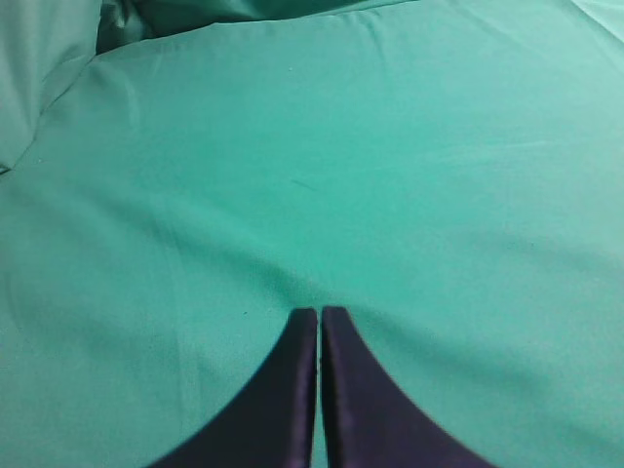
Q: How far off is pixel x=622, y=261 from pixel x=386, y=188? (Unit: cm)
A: I get 15.0 cm.
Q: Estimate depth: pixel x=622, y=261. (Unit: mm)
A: That's 285 mm.
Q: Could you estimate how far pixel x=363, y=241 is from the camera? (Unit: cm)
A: 31.2 cm.
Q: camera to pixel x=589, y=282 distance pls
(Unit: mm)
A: It's 277 mm away.
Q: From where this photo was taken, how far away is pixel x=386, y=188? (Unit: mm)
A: 345 mm, roughly.
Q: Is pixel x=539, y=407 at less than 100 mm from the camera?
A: No.
